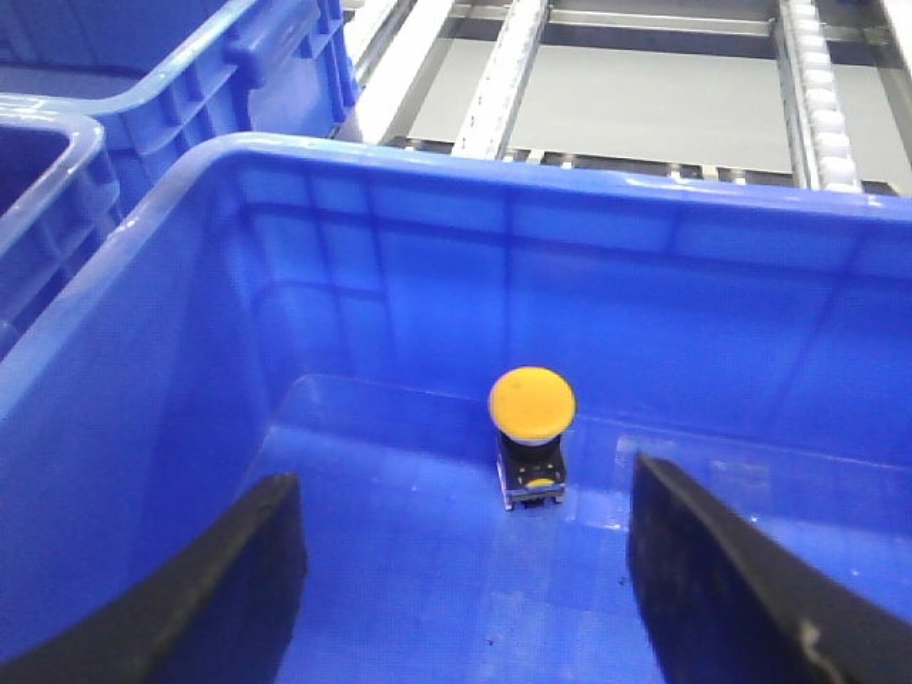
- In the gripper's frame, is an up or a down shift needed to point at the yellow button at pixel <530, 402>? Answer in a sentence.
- In gripper coordinates, the vertical direction toward the yellow button at pixel <530, 402> is down.
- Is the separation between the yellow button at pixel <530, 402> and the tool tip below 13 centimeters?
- No.
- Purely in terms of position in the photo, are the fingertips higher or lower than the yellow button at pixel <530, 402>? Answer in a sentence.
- In the photo, the fingertips appear lower than the yellow button at pixel <530, 402>.
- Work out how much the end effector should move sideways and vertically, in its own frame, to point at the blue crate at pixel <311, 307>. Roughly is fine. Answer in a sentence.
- To line the gripper up with the blue crate at pixel <311, 307> in its own frame, it should move 8 centimeters left and 5 centimeters down.
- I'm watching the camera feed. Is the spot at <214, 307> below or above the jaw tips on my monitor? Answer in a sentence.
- The spot at <214, 307> appears above the jaw tips in the camera image.
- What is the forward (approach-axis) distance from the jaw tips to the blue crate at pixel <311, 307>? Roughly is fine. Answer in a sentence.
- The approach-axis offset between the TCP and the blue crate at pixel <311, 307> is 25 centimeters.
